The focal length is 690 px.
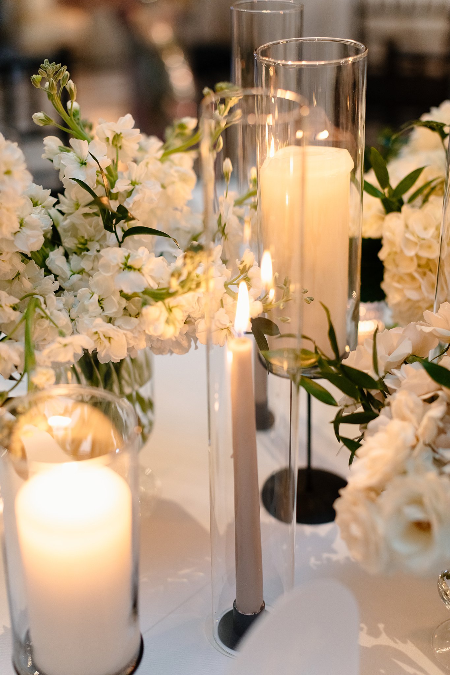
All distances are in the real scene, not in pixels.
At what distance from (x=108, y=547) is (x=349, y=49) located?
1.76 ft

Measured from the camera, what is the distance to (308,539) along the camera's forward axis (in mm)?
719

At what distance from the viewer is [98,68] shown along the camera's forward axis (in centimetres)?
410

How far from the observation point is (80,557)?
0.50m

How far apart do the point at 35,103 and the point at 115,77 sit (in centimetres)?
115

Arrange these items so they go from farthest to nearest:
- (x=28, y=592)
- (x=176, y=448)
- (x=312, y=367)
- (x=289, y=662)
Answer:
(x=176, y=448), (x=312, y=367), (x=28, y=592), (x=289, y=662)

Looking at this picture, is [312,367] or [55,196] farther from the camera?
[55,196]

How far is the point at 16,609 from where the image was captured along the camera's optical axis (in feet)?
1.78

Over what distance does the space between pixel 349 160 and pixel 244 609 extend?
0.44m

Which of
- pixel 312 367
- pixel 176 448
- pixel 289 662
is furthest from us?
pixel 176 448

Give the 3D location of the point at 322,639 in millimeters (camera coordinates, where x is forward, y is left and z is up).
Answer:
(453, -64, -198)

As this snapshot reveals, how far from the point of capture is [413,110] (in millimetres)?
3303

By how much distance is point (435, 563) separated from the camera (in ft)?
1.45

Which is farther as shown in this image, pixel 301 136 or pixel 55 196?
pixel 55 196

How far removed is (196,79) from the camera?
3805 mm

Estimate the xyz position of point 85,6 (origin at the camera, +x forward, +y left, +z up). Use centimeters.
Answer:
(383, 77, 183)

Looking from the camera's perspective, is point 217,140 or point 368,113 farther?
point 368,113

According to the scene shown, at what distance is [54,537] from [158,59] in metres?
3.69

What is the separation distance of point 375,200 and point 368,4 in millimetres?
3235

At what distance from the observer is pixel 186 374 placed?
3.38ft

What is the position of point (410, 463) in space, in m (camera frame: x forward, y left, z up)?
(0.45, -0.12, -0.08)

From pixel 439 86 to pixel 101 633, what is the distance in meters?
3.22

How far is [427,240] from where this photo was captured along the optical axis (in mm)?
831
